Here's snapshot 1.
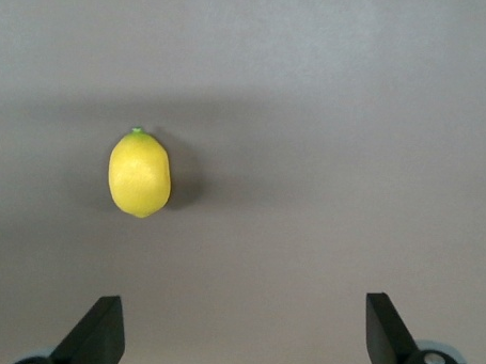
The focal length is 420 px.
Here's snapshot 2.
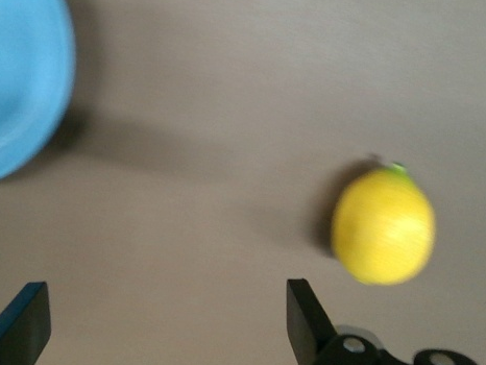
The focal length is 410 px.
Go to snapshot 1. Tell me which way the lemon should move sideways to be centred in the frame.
Right.

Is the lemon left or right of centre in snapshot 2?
Right.

